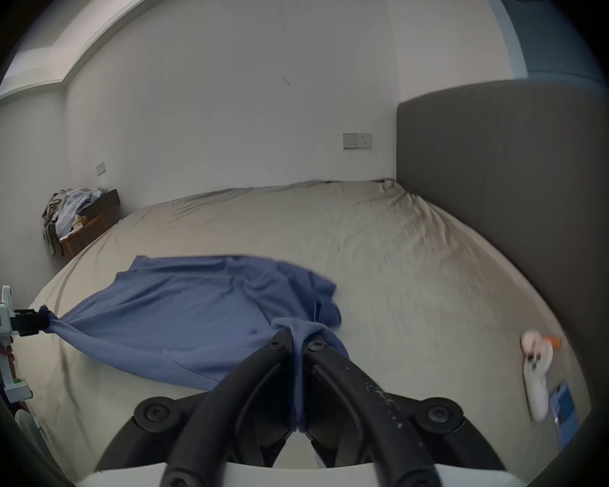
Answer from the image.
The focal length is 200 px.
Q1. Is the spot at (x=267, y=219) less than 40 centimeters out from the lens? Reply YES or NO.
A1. NO

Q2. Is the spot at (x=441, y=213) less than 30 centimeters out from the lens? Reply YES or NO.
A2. NO

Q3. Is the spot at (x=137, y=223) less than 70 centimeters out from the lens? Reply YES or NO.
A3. NO

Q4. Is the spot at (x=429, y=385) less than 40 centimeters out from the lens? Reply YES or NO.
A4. YES

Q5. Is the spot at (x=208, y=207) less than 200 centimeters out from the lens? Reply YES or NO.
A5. YES

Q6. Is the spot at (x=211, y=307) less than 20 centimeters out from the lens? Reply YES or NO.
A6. NO

